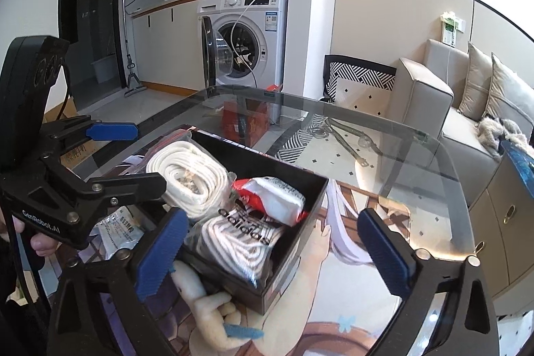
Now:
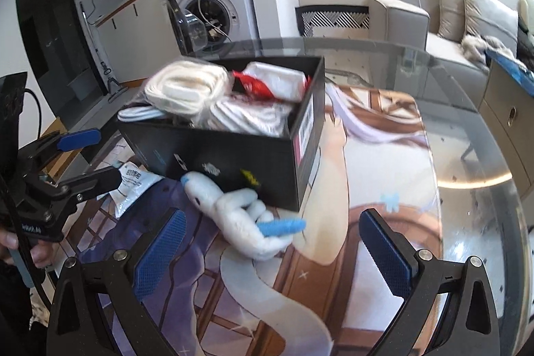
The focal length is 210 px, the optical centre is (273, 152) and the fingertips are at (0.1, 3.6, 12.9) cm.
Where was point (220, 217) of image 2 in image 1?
[196, 314]
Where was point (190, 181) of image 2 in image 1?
[176, 273]
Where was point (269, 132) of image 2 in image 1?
[248, 273]
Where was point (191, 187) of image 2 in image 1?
[176, 277]
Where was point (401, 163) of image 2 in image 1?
[370, 287]
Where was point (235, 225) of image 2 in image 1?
[206, 326]
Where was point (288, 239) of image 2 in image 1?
[247, 339]
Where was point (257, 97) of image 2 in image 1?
[251, 211]
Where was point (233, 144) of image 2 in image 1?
[216, 273]
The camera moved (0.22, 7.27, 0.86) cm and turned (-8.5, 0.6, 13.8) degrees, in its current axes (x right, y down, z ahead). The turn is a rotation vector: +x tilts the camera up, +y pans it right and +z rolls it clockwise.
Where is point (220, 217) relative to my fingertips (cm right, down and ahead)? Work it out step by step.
Same point in image 1: (196, 314)
Lens distortion: too large to triangulate
Estimated depth ≈ 12.2 cm
Right of the camera ≈ -3.3 cm
Down from the camera ≈ 4.0 cm
From the fingertips = (right, down, depth) − fingertips = (-3.3, 4.0, 12.2) − (0.1, 3.6, 12.9) = (-3.4, 0.4, -0.7) cm
Between the fingers? maybe
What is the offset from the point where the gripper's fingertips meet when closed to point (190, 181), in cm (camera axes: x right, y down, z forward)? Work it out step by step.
Same point in image 1: (176, 273)
Lens distortion: too large to triangulate
Estimated depth ≈ 14.2 cm
Right of the camera ≈ -5.9 cm
Down from the camera ≈ 2.1 cm
From the fingertips = (right, down, depth) − fingertips = (-5.9, 2.1, 14.2) − (0.1, 3.6, 12.9) = (-6.0, -1.5, 1.3) cm
Between the fingers? no
